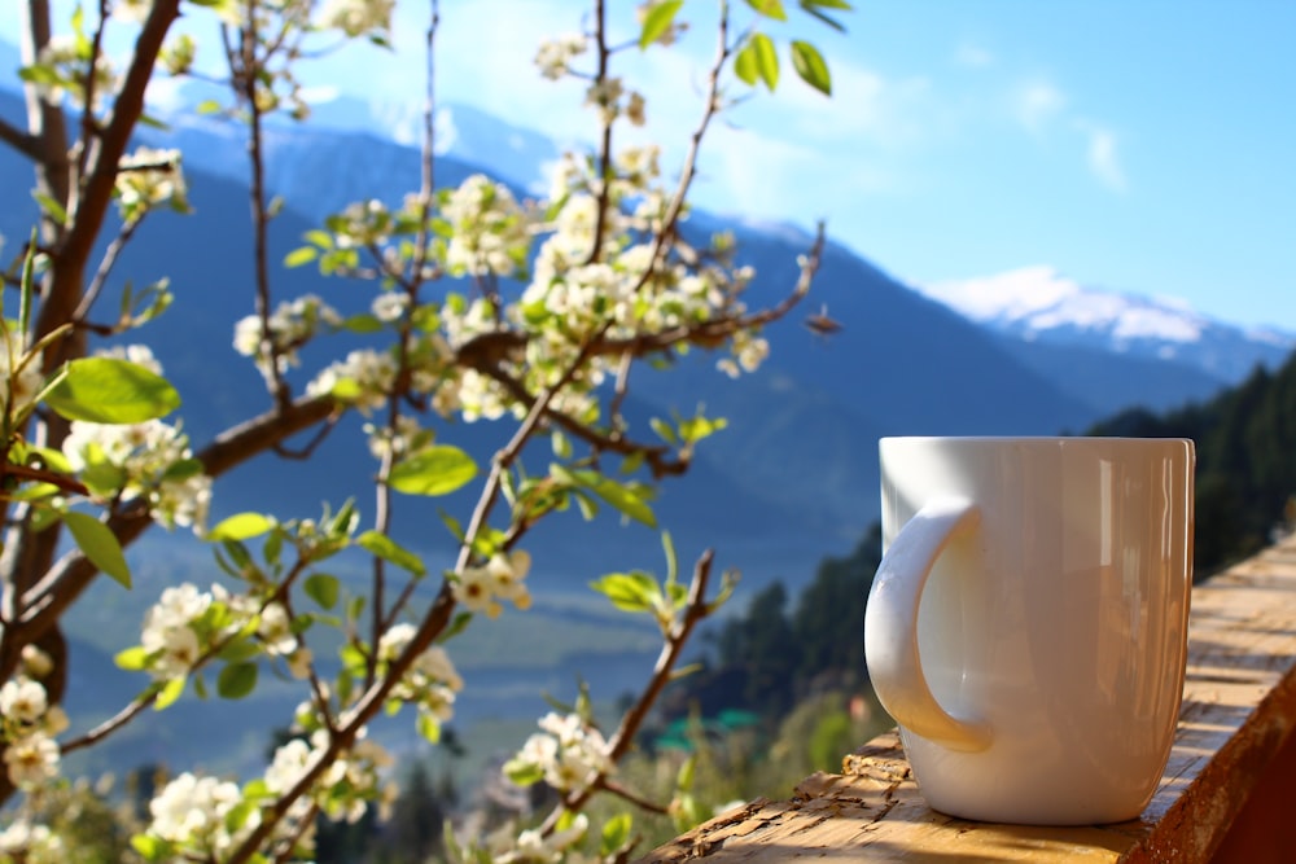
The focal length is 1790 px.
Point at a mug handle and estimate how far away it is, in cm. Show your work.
Pixel: (903, 626)
Endpoints: (919, 735), (924, 504)
Apparent size = √((924 - 919)² + (735 - 504)²) = 231 px
Real size ≈ 6.5 cm
Depth = focal length · real size / apparent size = 1790 · 6.5 / 231 = 50.4 cm
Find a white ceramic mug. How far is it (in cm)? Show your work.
Pixel: (1033, 619)
Endpoints: (1033, 438), (1033, 821)
Apparent size = 821 - 438 = 383 px
Real size ≈ 11.0 cm
Depth = focal length · real size / apparent size = 1790 · 11.0 / 383 = 51.4 cm
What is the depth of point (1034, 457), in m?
0.51
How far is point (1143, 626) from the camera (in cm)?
51.7
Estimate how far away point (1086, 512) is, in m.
0.51
